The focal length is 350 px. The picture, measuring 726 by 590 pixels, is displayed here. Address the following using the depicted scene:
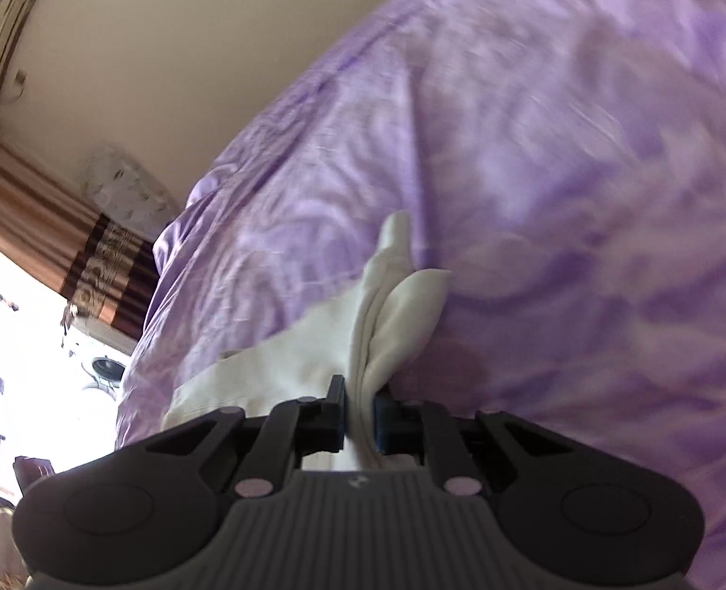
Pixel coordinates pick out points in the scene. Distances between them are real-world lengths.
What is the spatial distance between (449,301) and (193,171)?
6.525 feet

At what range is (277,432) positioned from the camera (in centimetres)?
7.7

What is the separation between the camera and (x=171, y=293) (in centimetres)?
70.1

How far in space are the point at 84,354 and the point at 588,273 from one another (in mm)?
2596

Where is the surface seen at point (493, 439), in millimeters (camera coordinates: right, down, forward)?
(30, 33, 73)

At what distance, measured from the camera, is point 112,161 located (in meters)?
1.550

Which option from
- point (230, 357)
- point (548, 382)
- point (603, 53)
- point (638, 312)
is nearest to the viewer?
point (638, 312)

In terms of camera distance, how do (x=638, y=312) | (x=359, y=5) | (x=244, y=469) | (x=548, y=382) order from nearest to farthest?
(x=244, y=469) < (x=638, y=312) < (x=548, y=382) < (x=359, y=5)

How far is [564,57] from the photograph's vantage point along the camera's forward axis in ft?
0.811

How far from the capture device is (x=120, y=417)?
1.918 feet

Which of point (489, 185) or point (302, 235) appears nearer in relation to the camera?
point (489, 185)

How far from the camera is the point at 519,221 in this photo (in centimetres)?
24.5

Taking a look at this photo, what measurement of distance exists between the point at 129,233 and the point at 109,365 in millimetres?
941

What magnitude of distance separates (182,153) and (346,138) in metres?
1.661

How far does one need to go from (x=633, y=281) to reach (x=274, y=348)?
32.3 centimetres

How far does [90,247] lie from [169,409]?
155.0 centimetres

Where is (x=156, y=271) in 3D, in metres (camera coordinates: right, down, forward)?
(-1.171, -0.135, 1.775)

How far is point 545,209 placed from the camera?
0.230 metres

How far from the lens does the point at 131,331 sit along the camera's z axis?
152.2 cm

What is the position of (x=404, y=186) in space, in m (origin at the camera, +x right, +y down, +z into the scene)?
(0.042, -0.108, 0.343)

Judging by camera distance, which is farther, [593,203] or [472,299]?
[472,299]

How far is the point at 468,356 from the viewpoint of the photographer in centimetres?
23.2
